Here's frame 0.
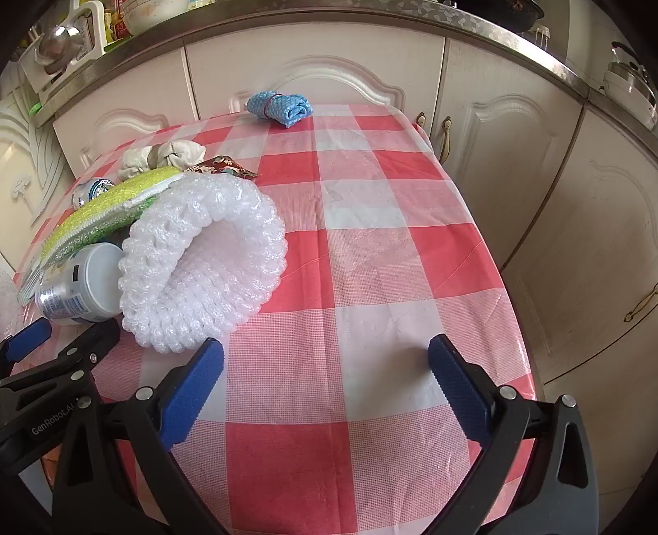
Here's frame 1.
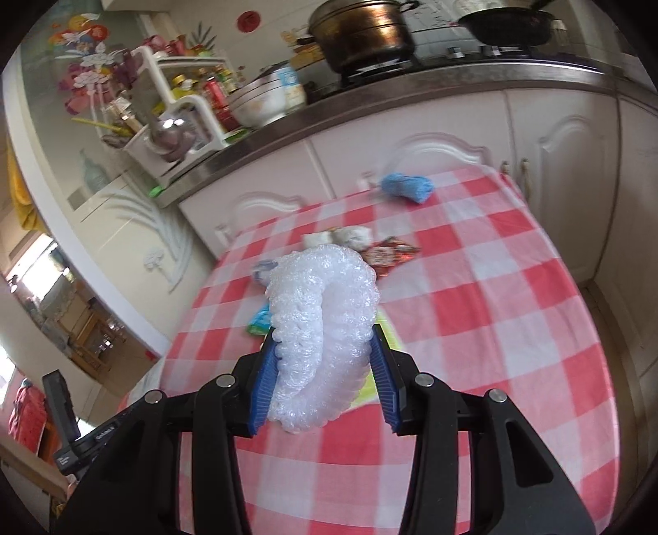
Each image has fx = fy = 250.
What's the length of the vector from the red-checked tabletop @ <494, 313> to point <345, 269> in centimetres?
18 centimeters
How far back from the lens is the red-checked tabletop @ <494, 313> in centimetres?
20 centimeters
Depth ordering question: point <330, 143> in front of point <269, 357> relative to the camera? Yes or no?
no
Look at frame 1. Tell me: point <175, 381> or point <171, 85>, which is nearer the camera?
point <175, 381>
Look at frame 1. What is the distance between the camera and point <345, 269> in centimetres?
12 centimeters
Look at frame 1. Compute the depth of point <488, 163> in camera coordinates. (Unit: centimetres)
40 centimeters
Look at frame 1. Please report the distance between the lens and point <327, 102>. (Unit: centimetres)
37 centimeters
